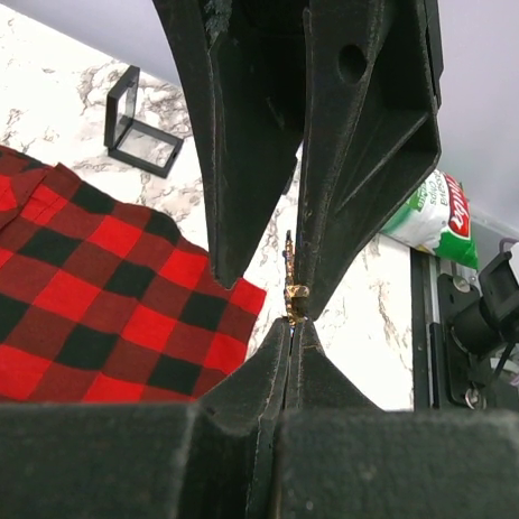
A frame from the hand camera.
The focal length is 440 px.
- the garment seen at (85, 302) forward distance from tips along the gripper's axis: 149 mm
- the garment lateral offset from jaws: 198 mm to the left
